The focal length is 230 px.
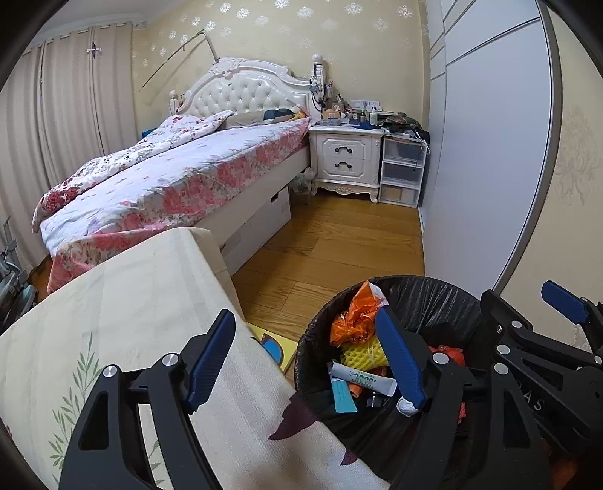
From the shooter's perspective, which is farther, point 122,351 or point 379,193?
point 379,193

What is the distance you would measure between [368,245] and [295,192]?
640mm

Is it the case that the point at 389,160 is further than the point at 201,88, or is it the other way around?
the point at 201,88

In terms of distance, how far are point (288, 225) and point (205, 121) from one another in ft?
4.18

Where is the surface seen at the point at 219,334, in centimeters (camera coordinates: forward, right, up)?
(9.3, -3.8, -3.6)

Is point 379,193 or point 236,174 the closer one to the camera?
point 236,174

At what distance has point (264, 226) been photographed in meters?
1.30

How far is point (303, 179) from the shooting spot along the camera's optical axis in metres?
1.53

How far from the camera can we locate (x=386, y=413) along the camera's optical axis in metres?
0.22

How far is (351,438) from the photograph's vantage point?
170 mm

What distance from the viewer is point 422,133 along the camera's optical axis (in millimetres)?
1373

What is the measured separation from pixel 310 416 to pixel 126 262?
29.8 centimetres

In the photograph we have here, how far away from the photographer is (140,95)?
192.8cm

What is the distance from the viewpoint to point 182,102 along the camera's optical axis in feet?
6.69

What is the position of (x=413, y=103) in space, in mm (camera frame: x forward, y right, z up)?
(1465, 903, 1238)

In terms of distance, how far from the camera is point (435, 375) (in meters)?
0.07

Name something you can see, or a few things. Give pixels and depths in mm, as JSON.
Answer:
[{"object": "tablecloth", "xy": [113, 302], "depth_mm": 195}]

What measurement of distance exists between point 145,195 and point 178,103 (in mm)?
2506
